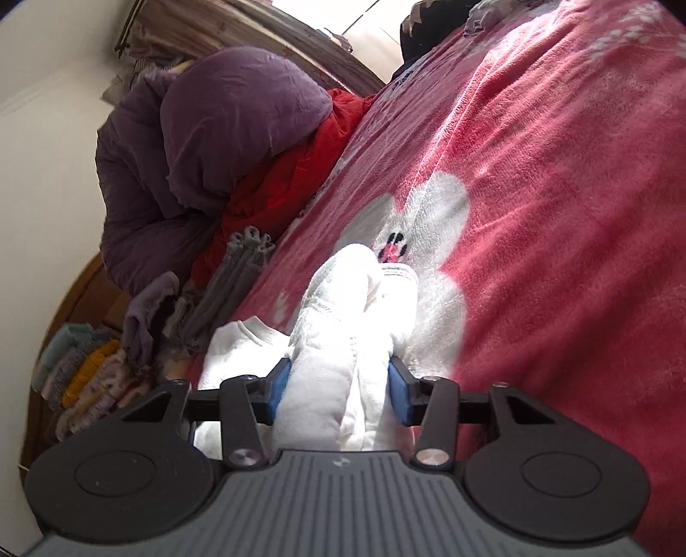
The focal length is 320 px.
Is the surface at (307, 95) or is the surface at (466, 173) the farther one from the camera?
surface at (307, 95)
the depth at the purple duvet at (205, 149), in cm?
58.9
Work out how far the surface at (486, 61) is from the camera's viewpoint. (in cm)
27.0
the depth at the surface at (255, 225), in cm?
63.4
